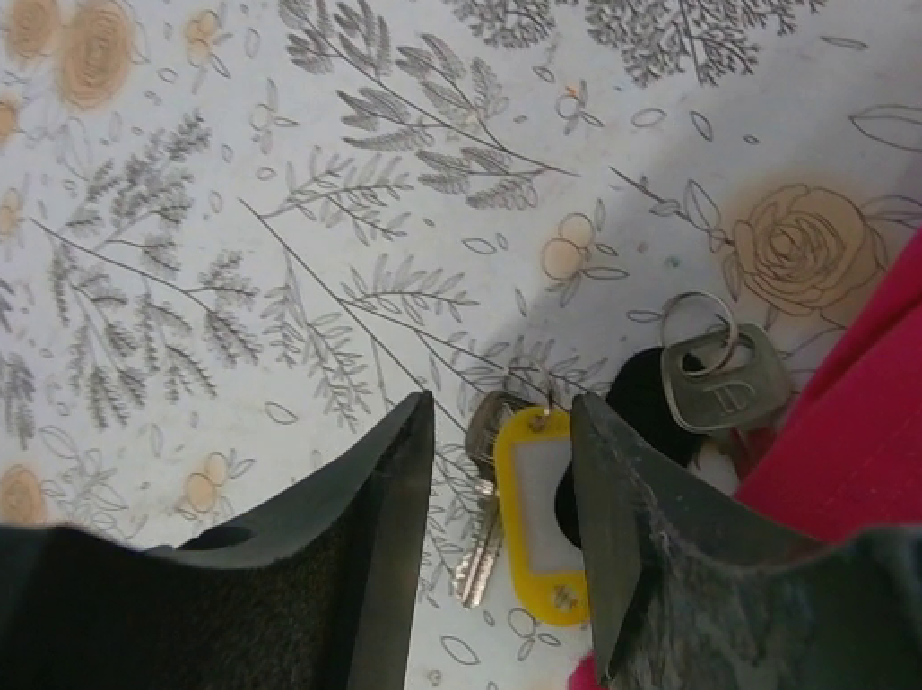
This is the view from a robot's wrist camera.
> Which side of the keys at (546, 511), right or left from the camera's view, can a gripper come in from sideways with no risk of bumping the square-headed silver key at (727, 379)?
left
> A point one quarter of the way from the keys at (546, 511) toward the square-headed silver key at (727, 379) lies on which side of the keys at (546, 511), left or right?
right
